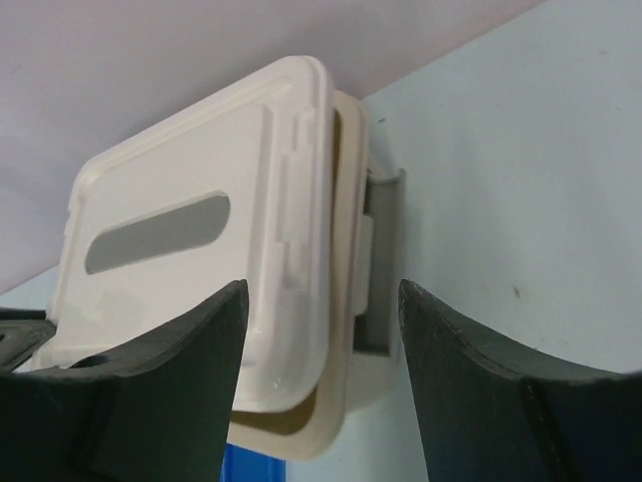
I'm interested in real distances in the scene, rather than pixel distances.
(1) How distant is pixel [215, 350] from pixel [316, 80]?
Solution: The distance is about 17.6 centimetres.
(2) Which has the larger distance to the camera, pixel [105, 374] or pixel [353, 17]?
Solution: Pixel [353, 17], I'd say.
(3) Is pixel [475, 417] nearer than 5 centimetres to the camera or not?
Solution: No
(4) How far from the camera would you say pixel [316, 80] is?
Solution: Estimated at 22.7 centimetres.
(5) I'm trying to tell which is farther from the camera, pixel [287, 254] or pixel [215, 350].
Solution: Pixel [287, 254] is further away.
